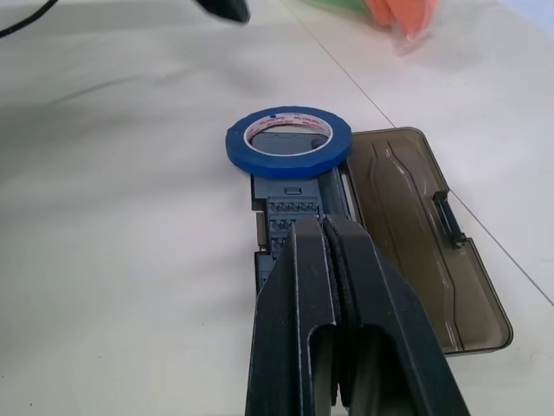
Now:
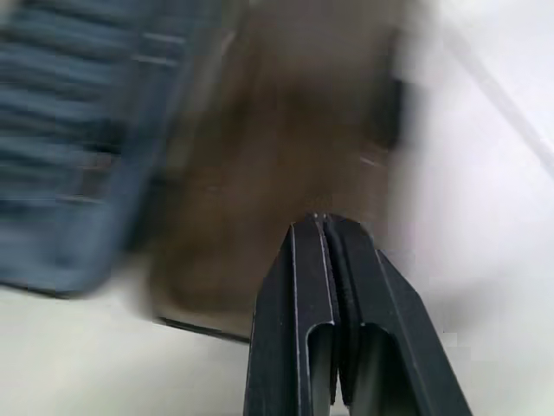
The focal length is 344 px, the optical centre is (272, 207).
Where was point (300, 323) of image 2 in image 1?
on the gripper
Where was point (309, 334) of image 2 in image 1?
on the gripper
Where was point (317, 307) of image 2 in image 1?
on the gripper
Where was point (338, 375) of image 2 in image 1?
on the gripper
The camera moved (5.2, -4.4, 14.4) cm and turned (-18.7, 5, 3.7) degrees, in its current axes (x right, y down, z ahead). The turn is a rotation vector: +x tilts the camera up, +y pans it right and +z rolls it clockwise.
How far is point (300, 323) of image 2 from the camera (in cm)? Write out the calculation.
Same point in image 1: it moves with the camera, so can't triangulate
Depth: about 5.8 cm
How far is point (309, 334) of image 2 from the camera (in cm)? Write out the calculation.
Same point in image 1: it moves with the camera, so can't triangulate
Depth: about 5.7 cm
